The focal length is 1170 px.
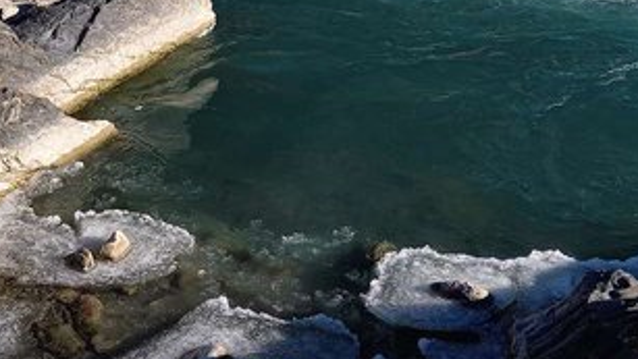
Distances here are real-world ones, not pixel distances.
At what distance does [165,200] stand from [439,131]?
4220 millimetres

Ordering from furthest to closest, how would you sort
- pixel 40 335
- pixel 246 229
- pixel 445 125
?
pixel 445 125 > pixel 246 229 > pixel 40 335

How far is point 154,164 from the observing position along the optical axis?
15.2m

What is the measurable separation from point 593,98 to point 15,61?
8294mm

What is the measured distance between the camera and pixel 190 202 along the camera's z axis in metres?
14.4

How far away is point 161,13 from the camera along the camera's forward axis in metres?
17.9

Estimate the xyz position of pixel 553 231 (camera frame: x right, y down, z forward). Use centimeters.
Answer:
(278, 62, 1432)

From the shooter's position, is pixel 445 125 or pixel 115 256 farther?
pixel 445 125

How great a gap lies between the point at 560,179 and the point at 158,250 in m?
5.44

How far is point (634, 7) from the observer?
20.5 meters

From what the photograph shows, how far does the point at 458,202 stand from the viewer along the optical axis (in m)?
14.8

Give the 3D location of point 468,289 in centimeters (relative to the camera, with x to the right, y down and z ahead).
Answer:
(158, 118, 1270)

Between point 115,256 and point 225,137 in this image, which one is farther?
point 225,137

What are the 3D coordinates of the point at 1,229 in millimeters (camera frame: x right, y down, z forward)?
(-3704, 580, 13356)

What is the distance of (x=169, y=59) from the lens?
59.2ft

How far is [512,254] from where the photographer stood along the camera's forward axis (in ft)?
45.3

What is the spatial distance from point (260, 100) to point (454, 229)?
4.17m

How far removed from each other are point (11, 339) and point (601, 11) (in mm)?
12479

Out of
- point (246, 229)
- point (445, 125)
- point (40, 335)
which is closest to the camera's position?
point (40, 335)

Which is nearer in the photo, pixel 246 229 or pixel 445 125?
pixel 246 229

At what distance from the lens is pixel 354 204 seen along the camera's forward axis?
1459 centimetres

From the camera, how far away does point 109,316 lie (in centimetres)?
1204

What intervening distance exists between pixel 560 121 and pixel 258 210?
16.2 ft
